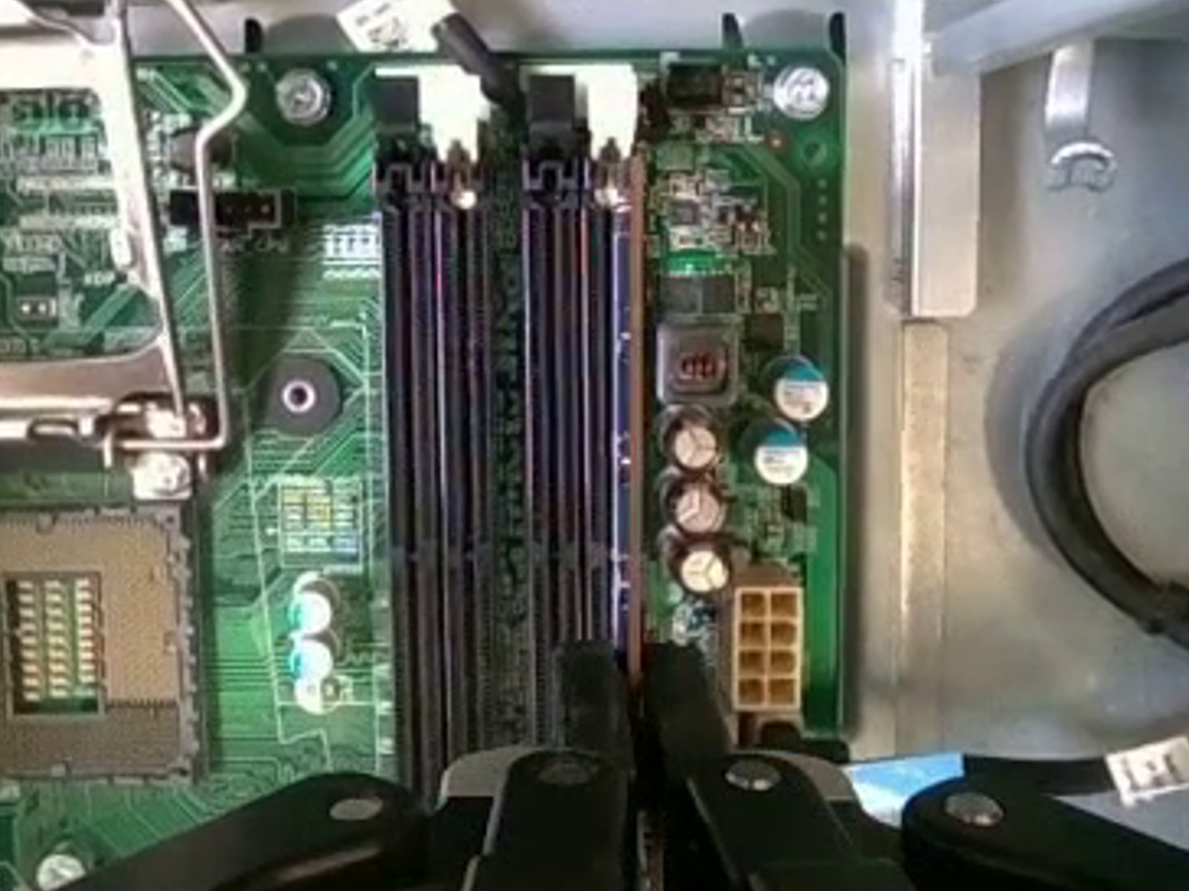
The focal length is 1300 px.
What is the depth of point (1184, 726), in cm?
21.1
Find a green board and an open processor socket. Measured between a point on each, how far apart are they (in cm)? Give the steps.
Green board: pixel (308, 491), depth: about 19.2 cm
Open processor socket: pixel (47, 621), depth: about 19.2 cm
Offset across the image: about 4.4 cm
Depth offset = 19.2 - 19.2 = 0.0 cm
Straight-line distance = sqrt(offset across the image^2 + depth offset^2) = sqrt(4.4^2 + 0.0^2) = 4.4 cm
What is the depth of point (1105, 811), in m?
0.209
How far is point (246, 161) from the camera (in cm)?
18.6
